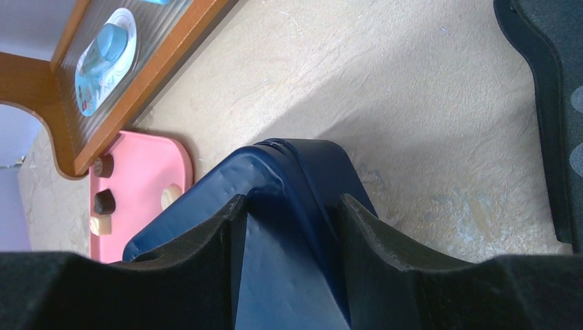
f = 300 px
The spot at (193, 144) lies at roughly 0.28 m from the camera.
Relative to the camera, the spot at (355, 49) sits at a depth of 0.18 m.
Along the camera's viewing axis, the spot at (283, 44) is 0.21 m out.
The picture puts the spot at (385, 205) at a depth of 0.18 m.
Measured from the camera, the spot at (333, 221) is 0.14 m away.
